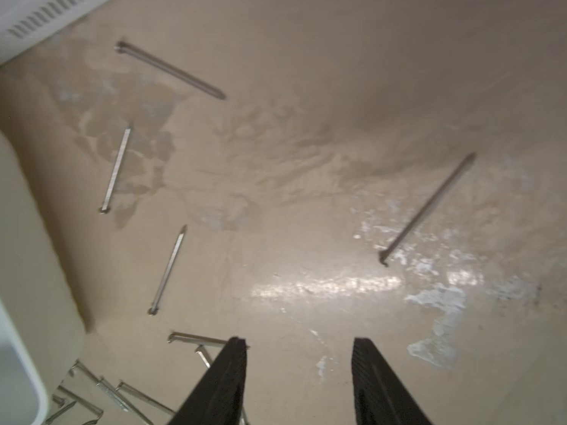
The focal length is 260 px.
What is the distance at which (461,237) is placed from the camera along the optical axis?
140 mm

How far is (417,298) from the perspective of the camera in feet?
0.521

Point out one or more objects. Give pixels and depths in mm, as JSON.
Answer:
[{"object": "lone nail", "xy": [428, 208], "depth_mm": 142}]

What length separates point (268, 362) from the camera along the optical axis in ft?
0.700

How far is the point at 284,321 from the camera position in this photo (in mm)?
196

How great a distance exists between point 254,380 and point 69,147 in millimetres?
231

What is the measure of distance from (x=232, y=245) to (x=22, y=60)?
197 mm

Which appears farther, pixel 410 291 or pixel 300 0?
pixel 410 291

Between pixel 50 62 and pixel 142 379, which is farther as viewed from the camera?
pixel 142 379

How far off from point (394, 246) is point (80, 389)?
392mm

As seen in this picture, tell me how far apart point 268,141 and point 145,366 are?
0.247 m

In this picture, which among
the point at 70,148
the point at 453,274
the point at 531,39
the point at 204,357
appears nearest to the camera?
the point at 531,39

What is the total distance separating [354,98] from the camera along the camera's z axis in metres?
0.137

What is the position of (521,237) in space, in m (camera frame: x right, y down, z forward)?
(0.130, 0.013, 0.131)

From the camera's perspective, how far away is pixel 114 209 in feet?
0.704

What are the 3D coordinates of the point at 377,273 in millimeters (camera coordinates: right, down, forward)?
(61, 37, 162)

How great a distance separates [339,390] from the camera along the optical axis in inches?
7.84

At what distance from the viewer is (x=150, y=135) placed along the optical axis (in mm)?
183
